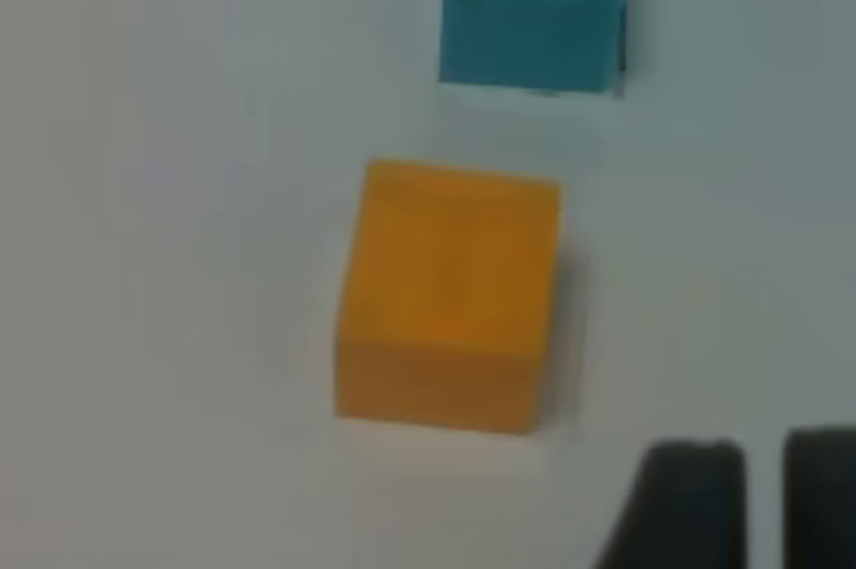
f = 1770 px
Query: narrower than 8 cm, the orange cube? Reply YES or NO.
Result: YES
